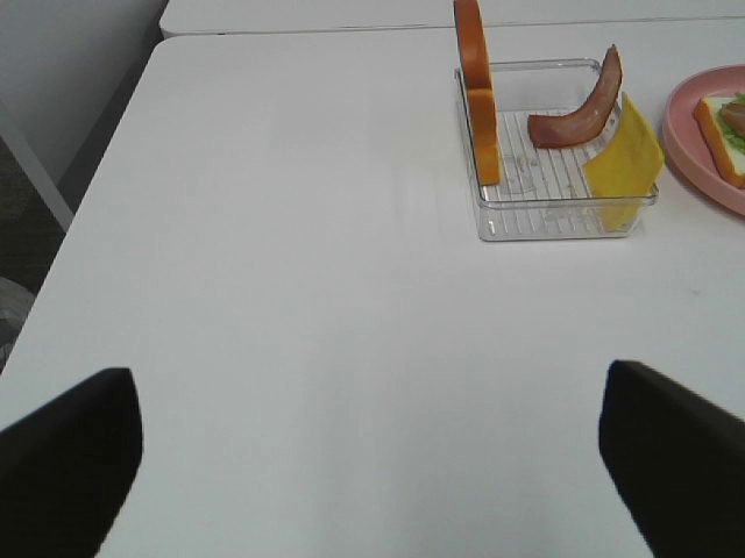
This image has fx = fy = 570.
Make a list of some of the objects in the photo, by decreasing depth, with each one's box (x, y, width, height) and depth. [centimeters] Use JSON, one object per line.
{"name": "brown sausage", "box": [527, 45, 95, 103], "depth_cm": 53.1}
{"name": "pink plate", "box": [662, 65, 83, 150], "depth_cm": 53.0}
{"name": "sandwich", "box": [694, 93, 51, 95], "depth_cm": 51.6}
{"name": "yellow chip", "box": [583, 93, 81, 138], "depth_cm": 46.0}

